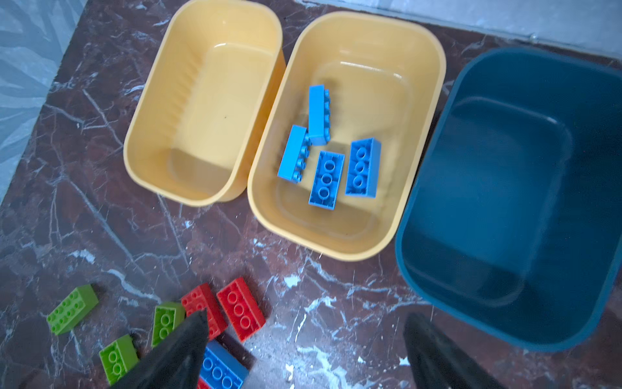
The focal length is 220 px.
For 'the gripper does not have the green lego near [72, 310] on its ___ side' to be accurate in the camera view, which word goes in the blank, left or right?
right
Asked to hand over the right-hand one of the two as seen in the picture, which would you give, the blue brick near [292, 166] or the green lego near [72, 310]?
the blue brick
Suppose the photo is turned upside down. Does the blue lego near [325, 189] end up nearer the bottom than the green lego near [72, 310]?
yes
